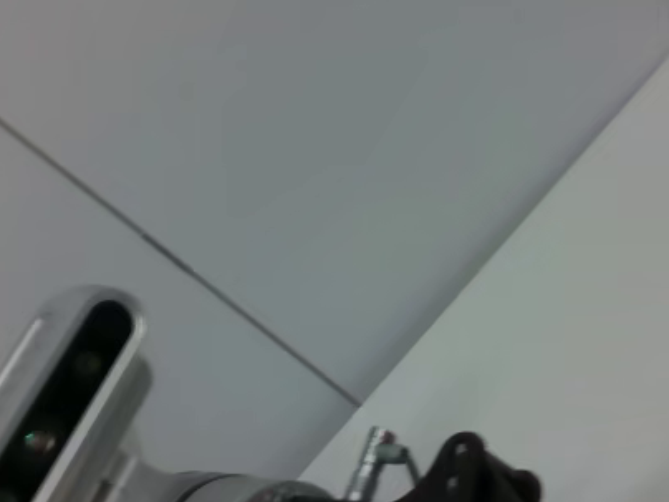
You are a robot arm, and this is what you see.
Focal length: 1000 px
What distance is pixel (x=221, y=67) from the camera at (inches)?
Its depth is about 27 inches.
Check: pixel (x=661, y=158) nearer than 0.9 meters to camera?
yes
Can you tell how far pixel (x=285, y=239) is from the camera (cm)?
Around 74 centimeters.
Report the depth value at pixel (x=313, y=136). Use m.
It's 0.72 meters away.
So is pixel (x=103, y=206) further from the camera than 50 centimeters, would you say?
yes
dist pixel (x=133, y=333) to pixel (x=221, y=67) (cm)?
38 centimeters or so.
